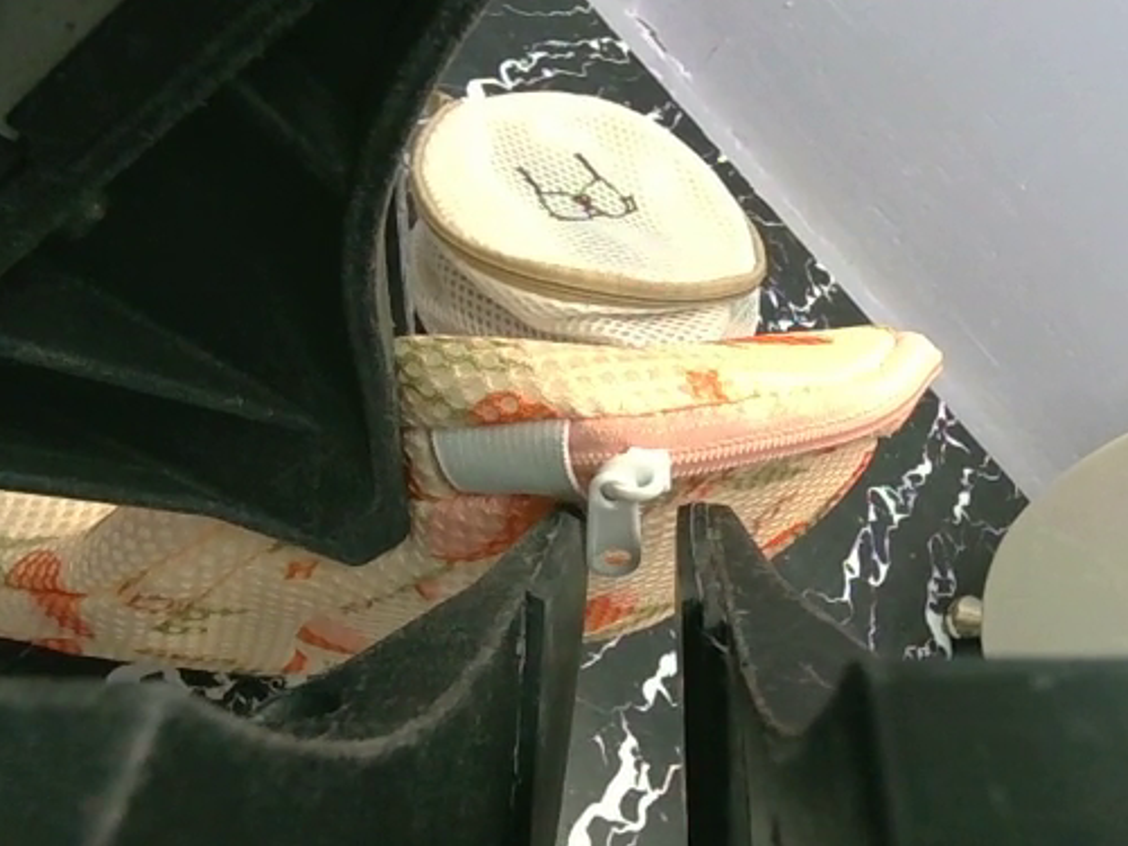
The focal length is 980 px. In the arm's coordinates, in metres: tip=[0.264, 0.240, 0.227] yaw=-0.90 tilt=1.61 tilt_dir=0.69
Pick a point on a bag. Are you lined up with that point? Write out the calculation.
Bag: pixel (738, 423)
Going straight down, the gripper lands at: (628, 522)
Error right in the image ≈ 0.005 m
Error up in the image ≈ 0.004 m
Image right, in the arm's axes = (cos(yaw), sin(yaw)) = (cos(-0.90), sin(-0.90)) = (0.622, -0.783)
Image up, in the arm's axes = (-sin(yaw), cos(yaw)) = (0.783, 0.622)
Move = error right × image right + error up × image up = 0.005 × (0.622, -0.783) + 0.004 × (0.783, 0.622) = (0.006, -0.001) m
Goal = tip + move = (0.264, 0.240) + (0.006, -0.001) = (0.270, 0.239) m
Length of the move = √(0.006² + (-0.001)²) = 0.006 m
Lined up (within 0.02 m)? 0.006 < 0.02, so yes
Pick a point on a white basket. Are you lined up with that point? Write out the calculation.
White basket: pixel (585, 242)
Going straight down, the gripper lands at: (628, 522)
Error right in the image ≈ 0.047 m (measured parallel to the ground, though from here the point appears left of the landing spot)
Error up in the image ≈ 0.227 m
Image right, in the arm's axes = (cos(yaw), sin(yaw)) = (cos(-0.90), sin(-0.90)) = (0.622, -0.783)
Image up, in the arm's axes = (-sin(yaw), cos(yaw)) = (0.783, 0.622)
Move = error right × image right + error up × image up = 0.047 × (0.622, -0.783) + 0.227 × (0.783, 0.622) = (0.207, 0.104) m
Goal = tip + move = (0.264, 0.240) + (0.207, 0.104) = (0.471, 0.344) m
Length of the move = √(0.207² + 0.104²) = 0.232 m
Lined up (within 0.02 m)? 0.232 ≥ 0.02, so no
